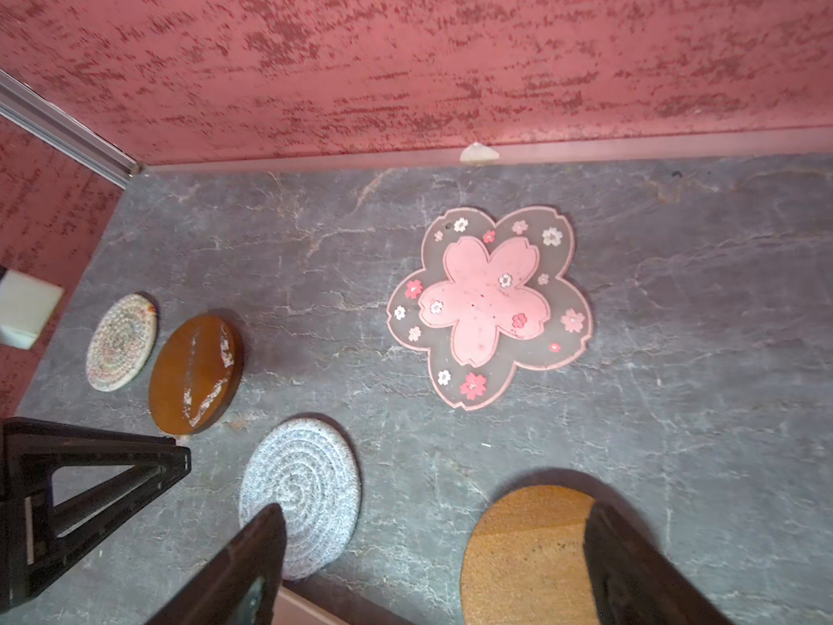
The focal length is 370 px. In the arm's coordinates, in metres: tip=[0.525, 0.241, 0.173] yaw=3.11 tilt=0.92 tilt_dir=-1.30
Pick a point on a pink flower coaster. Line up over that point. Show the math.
Pink flower coaster: pixel (488, 307)
Going straight down, the gripper lands at: (519, 504)
Error right in the image ≈ -0.013 m
Error up in the image ≈ 0.126 m
Image right, in the arm's axes = (cos(yaw), sin(yaw)) = (cos(3.11), sin(3.11)) = (-1.000, 0.032)
Image up, in the arm's axes = (-sin(yaw), cos(yaw)) = (-0.032, -1.000)
Move = error right · image right + error up · image up = -0.013 · (-1.000, 0.032) + 0.126 · (-0.032, -1.000) = (0.009, -0.126) m
Goal = tip + move = (0.525, 0.241) + (0.009, -0.126) = (0.534, 0.115) m
Length of the move = √(0.009² + (-0.126)²) = 0.126 m
Already lined up (within 0.02 m)? 0.126 ≥ 0.02, so no
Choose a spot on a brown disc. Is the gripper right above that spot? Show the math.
Brown disc: pixel (194, 380)
Going straight down, the gripper lands at: (519, 504)
Error right in the image ≈ -0.294 m
Error up in the image ≈ 0.094 m
Image right, in the arm's axes = (cos(yaw), sin(yaw)) = (cos(3.11), sin(3.11)) = (-1.000, 0.032)
Image up, in the arm's axes = (-sin(yaw), cos(yaw)) = (-0.032, -1.000)
Move = error right · image right + error up · image up = -0.294 · (-1.000, 0.032) + 0.094 · (-0.032, -1.000) = (0.291, -0.103) m
Goal = tip + move = (0.525, 0.241) + (0.291, -0.103) = (0.816, 0.138) m
Length of the move = √(0.291² + (-0.103)²) = 0.309 m
Lined up (within 0.02 m)? 0.309 ≥ 0.02, so no
